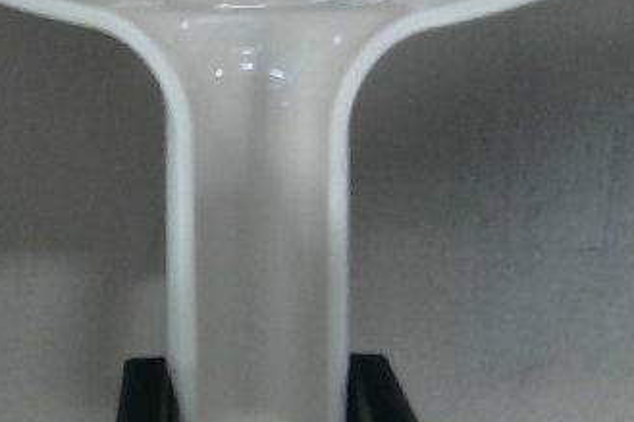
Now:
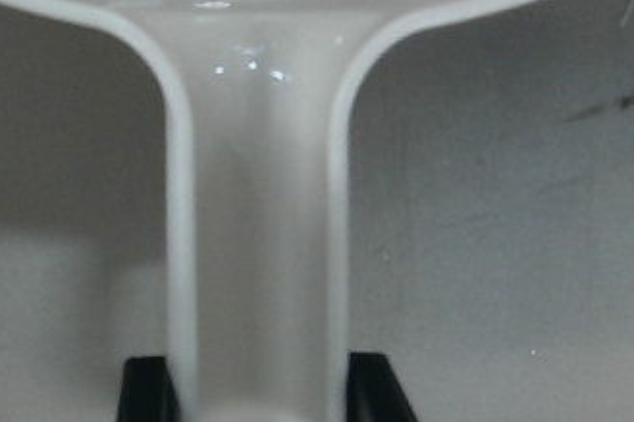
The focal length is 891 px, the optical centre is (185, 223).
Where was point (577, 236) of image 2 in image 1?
out of view
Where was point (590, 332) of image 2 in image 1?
out of view
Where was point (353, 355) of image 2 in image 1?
on the gripper
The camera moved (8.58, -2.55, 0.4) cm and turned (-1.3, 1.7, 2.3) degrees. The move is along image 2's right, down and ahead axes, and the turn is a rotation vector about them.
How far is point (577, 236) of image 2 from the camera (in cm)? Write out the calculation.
In image 1: out of view, so can't triangulate
Depth ≈ 24.2 cm
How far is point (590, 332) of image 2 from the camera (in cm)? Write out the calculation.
In image 1: out of view, so can't triangulate
Depth ≈ 24.7 cm
